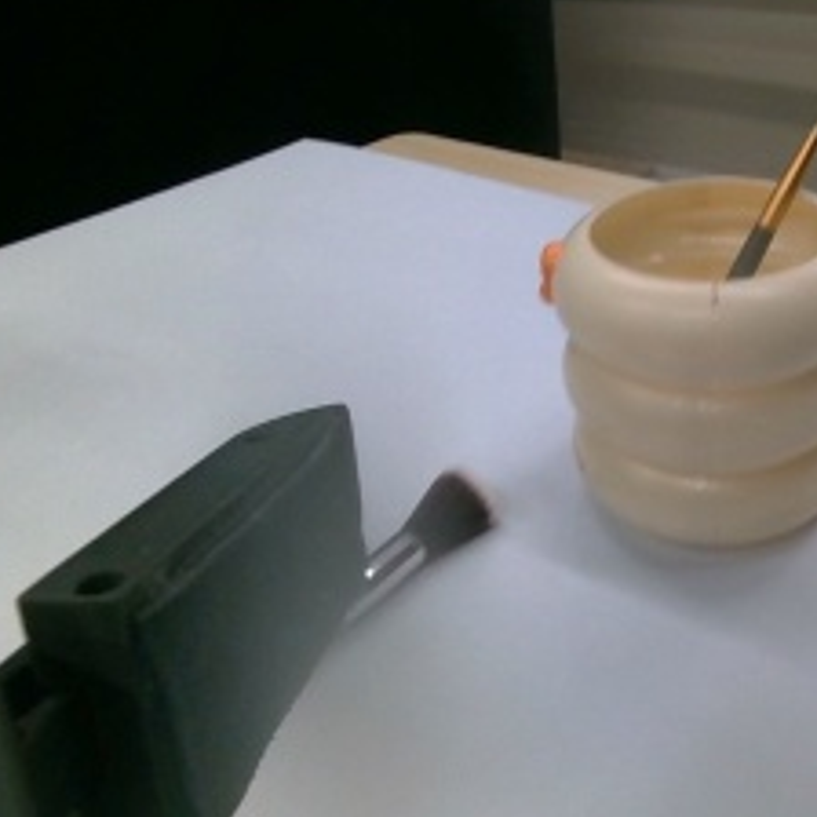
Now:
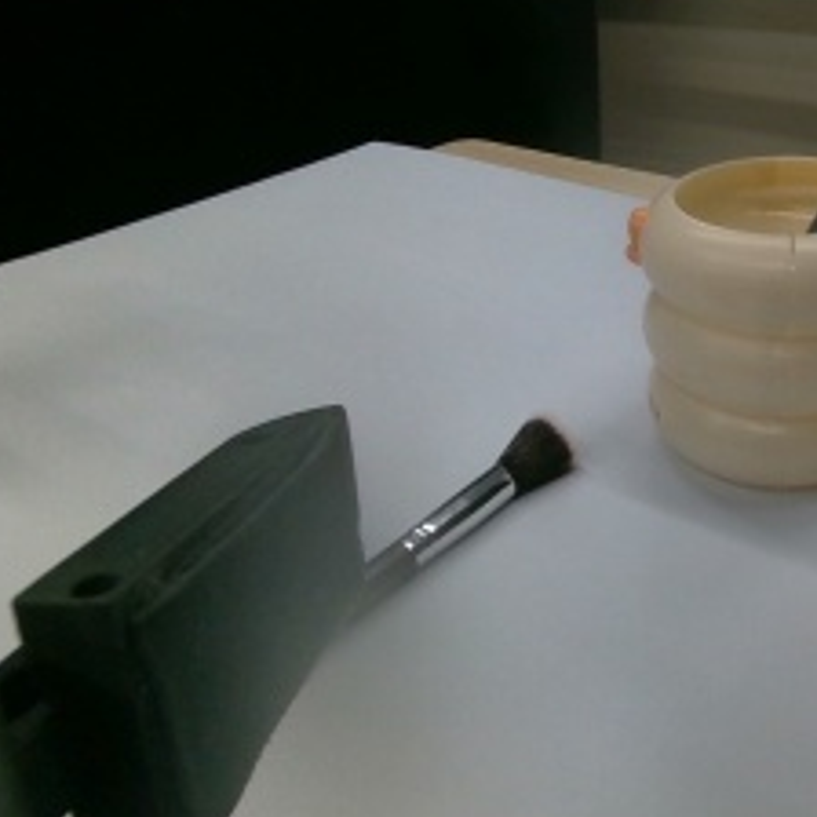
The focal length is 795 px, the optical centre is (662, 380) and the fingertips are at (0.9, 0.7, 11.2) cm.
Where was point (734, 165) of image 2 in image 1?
[659, 189]
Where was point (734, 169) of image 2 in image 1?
[659, 194]
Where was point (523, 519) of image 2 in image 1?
[435, 588]
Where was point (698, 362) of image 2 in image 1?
[620, 416]
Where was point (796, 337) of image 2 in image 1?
[724, 391]
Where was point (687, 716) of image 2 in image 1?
out of view
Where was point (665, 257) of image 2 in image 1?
[580, 302]
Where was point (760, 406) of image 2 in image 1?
[689, 462]
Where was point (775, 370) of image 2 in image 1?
[702, 425]
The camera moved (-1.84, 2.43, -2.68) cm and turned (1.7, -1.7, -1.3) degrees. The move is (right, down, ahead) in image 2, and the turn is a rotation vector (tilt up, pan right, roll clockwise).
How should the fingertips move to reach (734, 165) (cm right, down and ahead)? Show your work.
Same point in image 1: (659, 189)
Lens distortion: small
With the camera's turn undone = (659, 189) rotated by (-1.7, 1.7, 1.3) degrees = (687, 214)
Disparity in y = 214 - 165 = 49 px
Pixels from centre = 214 - 380 = -166 px
Depth = (focal length * move down - pixels from centre * move ahead) / disparity = (795 * 2.43 - (-166) * (-2.68)) / 49 = (1931.85 - 444.88) / 49 = 1486.97 / 49 = 30.3 cm
Right of the camera = (x - centre x) * depth / focal length = (734 - 662) * 30.3 / 795 = 2.7 cm
Down from the camera = (y - centre y) * depth / focal length = (165 - 380) * 30.3 / 795 = -8.2 cm
Offset = (right, down, depth) - fingertips = (2.7, -8.2, 30.3) - (0.9, 0.7, 11.2) = (1.8, -8.9, 19.1) cm
Is that point where the fingertips would close? no
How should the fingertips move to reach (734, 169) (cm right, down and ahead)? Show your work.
Same point in image 1: (659, 194)
Lens distortion: small
With the camera's turn undone = (659, 194) rotated by (-1.7, 1.7, 1.3) degrees = (686, 219)
Disparity in y = 219 - 169 = 50 px
Pixels from centre = 219 - 380 = -161 px
Depth = (focal length * move down - pixels from centre * move ahead) / disparity = (795 * 2.43 - (-161) * (-2.68)) / 50 = (1931.85 - 431.48) / 50 = 1500.37 / 50 = 30.0 cm
Right of the camera = (x - centre x) * depth / focal length = (734 - 662) * 30.0 / 795 = 2.7 cm
Down from the camera = (y - centre y) * depth / focal length = (169 - 380) * 30.0 / 795 = -8.0 cm
Offset = (right, down, depth) - fingertips = (2.7, -8.0, 30.0) - (0.9, 0.7, 11.2) = (1.8, -8.7, 18.8) cm
Is that point where the fingertips would close? no
